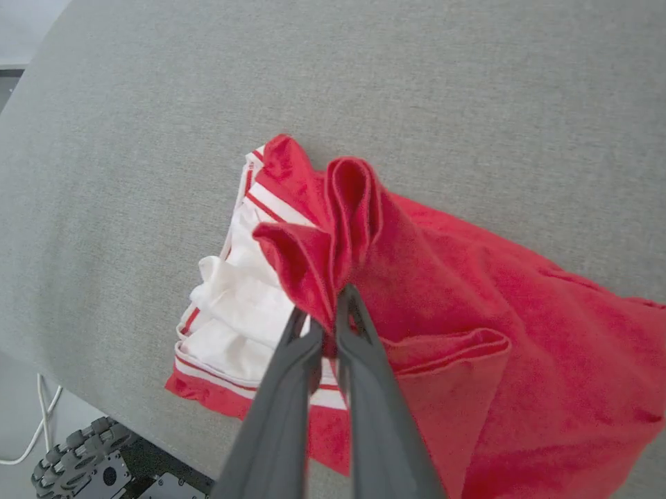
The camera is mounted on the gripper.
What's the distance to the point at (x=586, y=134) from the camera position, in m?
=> 0.204 metres
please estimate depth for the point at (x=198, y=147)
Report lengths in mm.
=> 281 millimetres
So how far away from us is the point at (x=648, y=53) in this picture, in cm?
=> 21.2 centimetres
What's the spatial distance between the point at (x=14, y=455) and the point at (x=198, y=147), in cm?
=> 100.8 centimetres
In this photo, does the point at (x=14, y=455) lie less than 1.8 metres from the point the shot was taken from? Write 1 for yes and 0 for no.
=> 1
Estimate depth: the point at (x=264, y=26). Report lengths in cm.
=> 31.1 centimetres
